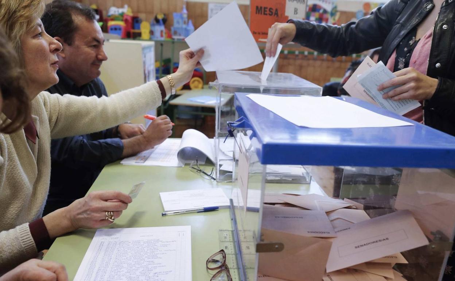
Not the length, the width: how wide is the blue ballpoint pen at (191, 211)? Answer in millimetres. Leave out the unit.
9
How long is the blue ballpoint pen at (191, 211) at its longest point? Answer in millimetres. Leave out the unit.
140
